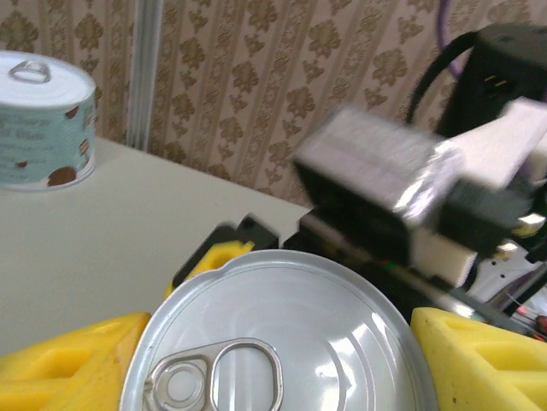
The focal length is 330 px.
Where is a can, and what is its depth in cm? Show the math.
Pixel: (335, 347)
Opposite edges: (144, 330), (410, 330)
Span in the image = 410 - 144 = 266 px
Real span: about 7.0 cm
Depth = focal length * real span / span in the image = 330 * 7.0 / 266 = 8.7 cm
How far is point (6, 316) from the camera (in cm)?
15.4
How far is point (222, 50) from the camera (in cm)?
74.1
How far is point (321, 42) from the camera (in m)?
0.66
